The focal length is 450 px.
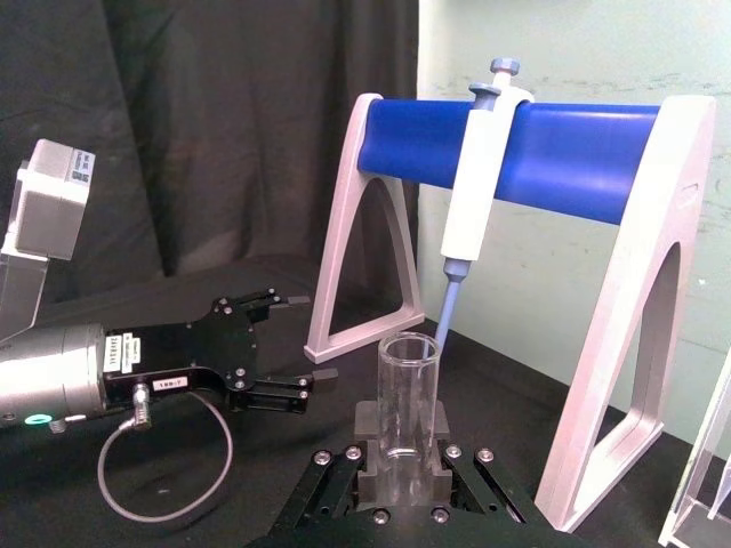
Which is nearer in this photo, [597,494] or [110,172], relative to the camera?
[597,494]

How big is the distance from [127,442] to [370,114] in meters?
0.364

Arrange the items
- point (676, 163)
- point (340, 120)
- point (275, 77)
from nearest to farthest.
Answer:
point (676, 163) → point (275, 77) → point (340, 120)

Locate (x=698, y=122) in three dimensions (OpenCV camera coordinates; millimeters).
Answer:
(171, -78, 229)

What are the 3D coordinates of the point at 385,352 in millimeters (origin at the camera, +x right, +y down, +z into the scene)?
(6, 23, 136)

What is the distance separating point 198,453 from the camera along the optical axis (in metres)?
0.368

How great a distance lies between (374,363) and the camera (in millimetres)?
496

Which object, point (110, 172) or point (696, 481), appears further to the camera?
point (110, 172)

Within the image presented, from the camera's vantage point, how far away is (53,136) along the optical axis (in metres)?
0.554

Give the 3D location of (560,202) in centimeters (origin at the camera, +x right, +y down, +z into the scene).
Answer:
(12.6, -4.7, 28.9)

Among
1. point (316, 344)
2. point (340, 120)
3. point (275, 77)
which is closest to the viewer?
point (316, 344)

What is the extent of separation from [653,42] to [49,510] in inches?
31.01

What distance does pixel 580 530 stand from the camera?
1.001 ft

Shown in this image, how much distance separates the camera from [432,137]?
372mm

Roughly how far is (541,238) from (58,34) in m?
0.729

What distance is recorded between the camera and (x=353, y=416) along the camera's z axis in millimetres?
418

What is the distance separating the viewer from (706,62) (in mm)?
530

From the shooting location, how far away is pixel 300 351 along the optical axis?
0.514m

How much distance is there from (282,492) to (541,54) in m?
0.679

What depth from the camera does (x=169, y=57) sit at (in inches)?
24.44

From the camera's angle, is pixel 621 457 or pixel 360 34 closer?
pixel 621 457

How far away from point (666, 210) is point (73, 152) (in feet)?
0.979

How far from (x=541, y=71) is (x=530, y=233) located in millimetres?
254
